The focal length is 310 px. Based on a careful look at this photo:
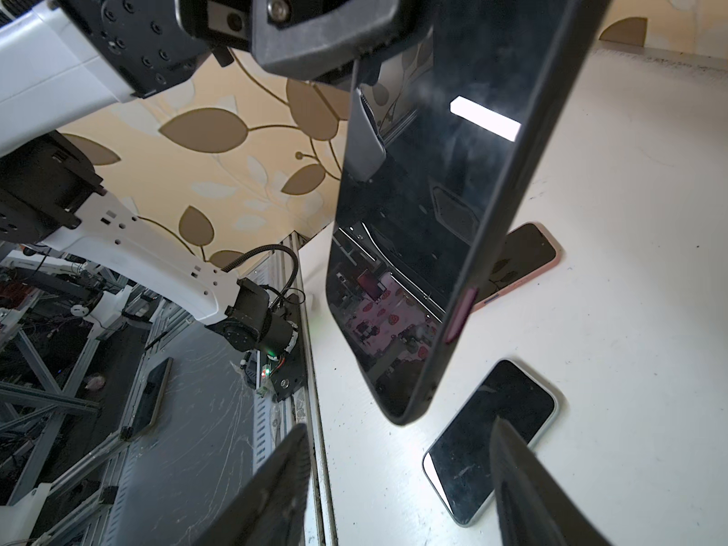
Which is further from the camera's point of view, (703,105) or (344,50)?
(703,105)

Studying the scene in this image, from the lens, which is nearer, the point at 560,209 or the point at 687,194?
the point at 687,194

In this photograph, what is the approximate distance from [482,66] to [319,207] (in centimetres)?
75.6

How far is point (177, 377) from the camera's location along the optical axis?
79.2 cm

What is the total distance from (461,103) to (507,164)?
19 mm

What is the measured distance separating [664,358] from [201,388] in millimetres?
776

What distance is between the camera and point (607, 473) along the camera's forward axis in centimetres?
24.3

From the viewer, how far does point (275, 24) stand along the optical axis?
0.115 meters

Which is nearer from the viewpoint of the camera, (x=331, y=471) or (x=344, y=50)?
(x=344, y=50)

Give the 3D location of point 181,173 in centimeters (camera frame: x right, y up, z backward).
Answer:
(-37.4, 19.6, -68.4)

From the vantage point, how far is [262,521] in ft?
0.226

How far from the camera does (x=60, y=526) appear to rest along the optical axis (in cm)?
71.7

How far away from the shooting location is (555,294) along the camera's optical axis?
340 mm

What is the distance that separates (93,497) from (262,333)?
0.531 meters

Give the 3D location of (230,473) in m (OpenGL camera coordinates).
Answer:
(-0.207, -0.297, -0.520)

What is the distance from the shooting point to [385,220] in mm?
99

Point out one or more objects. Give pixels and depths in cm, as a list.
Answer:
- case (501, 221): 6.4 cm

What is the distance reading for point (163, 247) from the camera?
1.397ft
